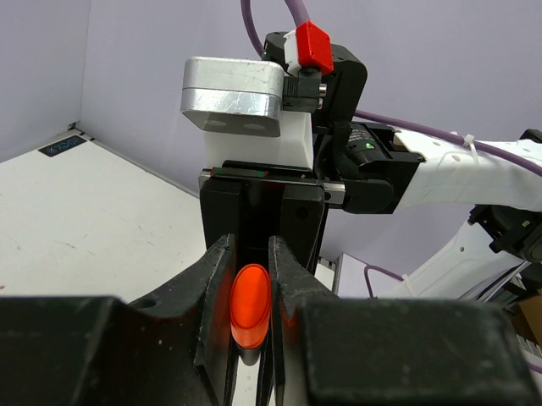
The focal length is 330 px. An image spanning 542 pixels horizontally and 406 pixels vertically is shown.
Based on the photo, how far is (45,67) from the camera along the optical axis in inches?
26.19

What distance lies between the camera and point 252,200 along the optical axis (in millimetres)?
180

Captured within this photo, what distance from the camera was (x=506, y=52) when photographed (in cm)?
53.2

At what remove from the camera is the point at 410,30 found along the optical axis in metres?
0.554

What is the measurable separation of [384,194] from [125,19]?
0.687 metres

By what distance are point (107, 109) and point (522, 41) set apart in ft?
2.752

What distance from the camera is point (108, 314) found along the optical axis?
0.038 metres

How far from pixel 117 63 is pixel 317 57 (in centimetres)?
73.7

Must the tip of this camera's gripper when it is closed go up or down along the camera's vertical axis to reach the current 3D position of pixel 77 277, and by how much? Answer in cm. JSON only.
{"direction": "down", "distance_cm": 9.6}

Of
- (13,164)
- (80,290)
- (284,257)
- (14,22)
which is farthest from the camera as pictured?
(13,164)

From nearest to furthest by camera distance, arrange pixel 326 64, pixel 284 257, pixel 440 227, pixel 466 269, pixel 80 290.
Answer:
pixel 284 257, pixel 326 64, pixel 466 269, pixel 80 290, pixel 440 227

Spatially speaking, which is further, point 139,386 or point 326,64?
point 326,64

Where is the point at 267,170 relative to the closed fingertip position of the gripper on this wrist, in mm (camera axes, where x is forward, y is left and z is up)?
(33, -7, 36)

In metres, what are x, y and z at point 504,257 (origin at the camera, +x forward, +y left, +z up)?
(0.387, -0.283, -0.061)

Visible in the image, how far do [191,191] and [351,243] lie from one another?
0.411m

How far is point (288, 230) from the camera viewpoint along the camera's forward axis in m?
0.169

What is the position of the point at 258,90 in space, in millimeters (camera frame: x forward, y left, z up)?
(133, 2, 46)

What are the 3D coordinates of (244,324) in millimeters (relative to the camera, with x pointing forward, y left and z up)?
(123, 8, -44)

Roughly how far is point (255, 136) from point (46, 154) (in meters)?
0.700

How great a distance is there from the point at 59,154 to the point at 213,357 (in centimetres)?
77.2

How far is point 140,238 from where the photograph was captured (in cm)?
62.7

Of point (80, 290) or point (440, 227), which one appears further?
point (440, 227)

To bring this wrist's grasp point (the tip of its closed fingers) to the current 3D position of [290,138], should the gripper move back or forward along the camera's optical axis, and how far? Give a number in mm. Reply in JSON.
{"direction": "forward", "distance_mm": 22}

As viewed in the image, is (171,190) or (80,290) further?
(171,190)

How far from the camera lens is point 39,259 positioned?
0.516 m

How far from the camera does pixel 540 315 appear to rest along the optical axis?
6.679ft

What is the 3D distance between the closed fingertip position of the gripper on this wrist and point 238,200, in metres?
0.027
